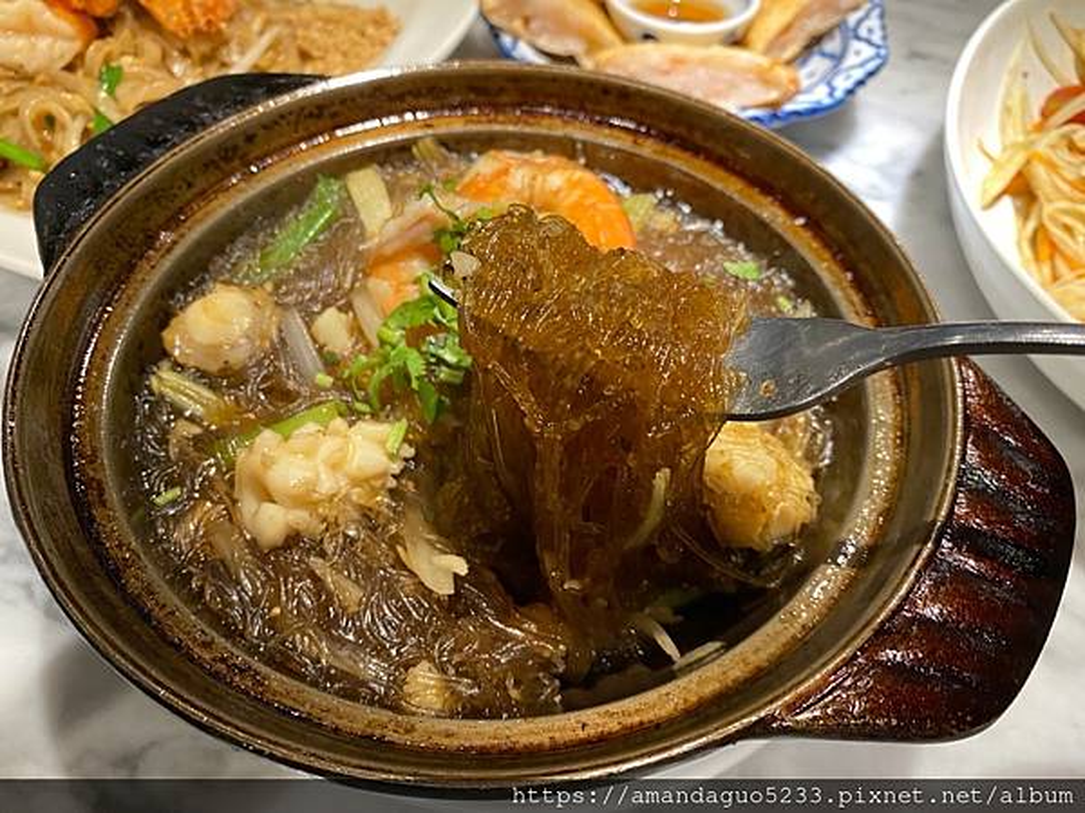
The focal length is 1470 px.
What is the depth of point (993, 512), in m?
0.298
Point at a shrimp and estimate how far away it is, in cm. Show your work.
Position in the image: (485, 190)
Edges: (373, 255), (604, 183)
Size in the image = √((604 − 373)² + (255 − 183)²) = 242 px
Actual size ≈ 6.0 cm
Distance = focal length × actual size / size in the image = 1470 × 6.0 / 242 = 36.4 cm
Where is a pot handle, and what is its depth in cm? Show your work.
Position in the image: (962, 597)
Edges: (883, 738), (1049, 441)
Size in the image = √((1049 − 883)² + (738 − 441)²) = 340 px
Actual size ≈ 6.6 cm
Distance = focal length × actual size / size in the image = 1470 × 6.6 / 340 = 28.5 cm
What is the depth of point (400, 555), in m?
0.325
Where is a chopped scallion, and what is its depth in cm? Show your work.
Position in the image: (279, 429)
Edges: (216, 454), (342, 405)
Size in the image = √((342 − 216)² + (454 − 405)²) = 135 px
Actual size ≈ 3.1 cm
Distance = focal length × actual size / size in the image = 1470 × 3.1 / 135 = 33.8 cm
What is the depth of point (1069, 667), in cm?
37.5
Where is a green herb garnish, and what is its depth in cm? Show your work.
Position in the image: (411, 356)
Edges: (362, 411), (452, 308)
Size in the image = √((452 − 362)² + (411 − 308)²) = 137 px
Actual size ≈ 3.2 cm
Distance = focal length × actual size / size in the image = 1470 × 3.2 / 137 = 34.3 cm
